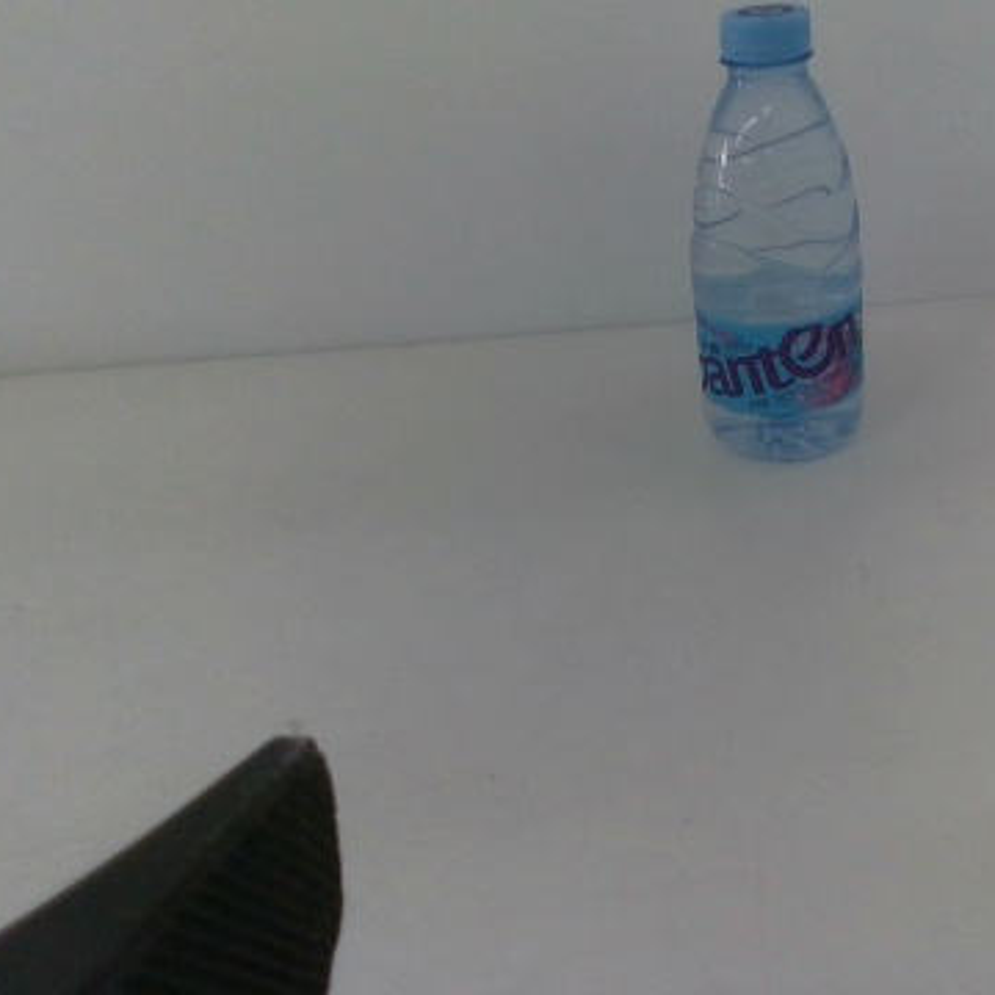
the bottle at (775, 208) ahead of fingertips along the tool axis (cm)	35.1
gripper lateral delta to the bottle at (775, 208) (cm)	3.6 to the right
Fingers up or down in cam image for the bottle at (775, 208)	up
